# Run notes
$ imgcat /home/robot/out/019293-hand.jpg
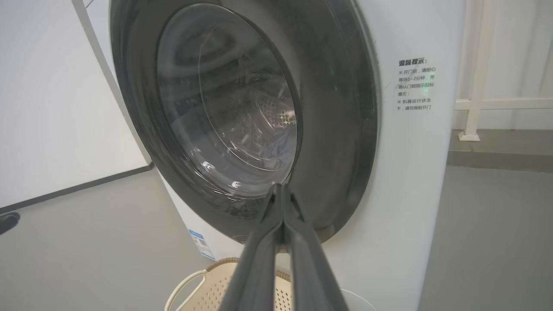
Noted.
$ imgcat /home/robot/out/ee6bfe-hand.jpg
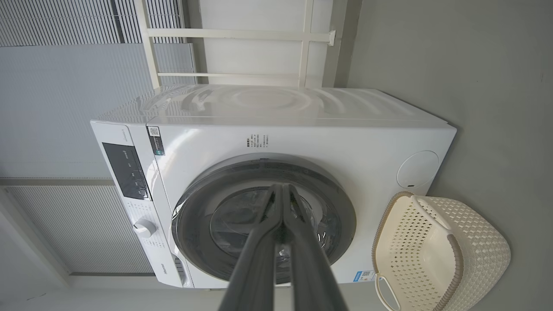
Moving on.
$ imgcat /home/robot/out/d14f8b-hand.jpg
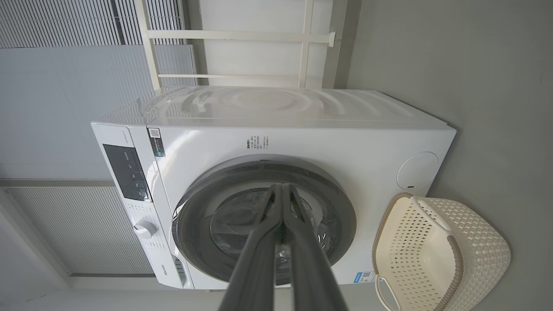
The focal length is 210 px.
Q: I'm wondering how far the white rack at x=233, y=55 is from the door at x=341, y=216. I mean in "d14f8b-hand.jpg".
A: Approximately 93 centimetres
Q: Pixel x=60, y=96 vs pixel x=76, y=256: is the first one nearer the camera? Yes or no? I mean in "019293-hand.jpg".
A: No
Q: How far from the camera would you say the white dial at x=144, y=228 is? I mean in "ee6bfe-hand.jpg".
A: Approximately 53 centimetres
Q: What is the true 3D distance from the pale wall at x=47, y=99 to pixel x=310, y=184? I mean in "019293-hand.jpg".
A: Approximately 161 centimetres
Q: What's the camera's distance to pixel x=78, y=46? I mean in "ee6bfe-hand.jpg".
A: Approximately 94 centimetres
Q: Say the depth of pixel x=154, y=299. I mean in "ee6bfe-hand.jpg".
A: Approximately 159 centimetres
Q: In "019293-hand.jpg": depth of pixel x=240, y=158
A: Approximately 44 centimetres
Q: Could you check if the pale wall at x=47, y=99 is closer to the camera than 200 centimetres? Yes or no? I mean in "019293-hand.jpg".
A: Yes
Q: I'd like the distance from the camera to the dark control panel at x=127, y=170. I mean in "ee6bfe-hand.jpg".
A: Approximately 46 centimetres
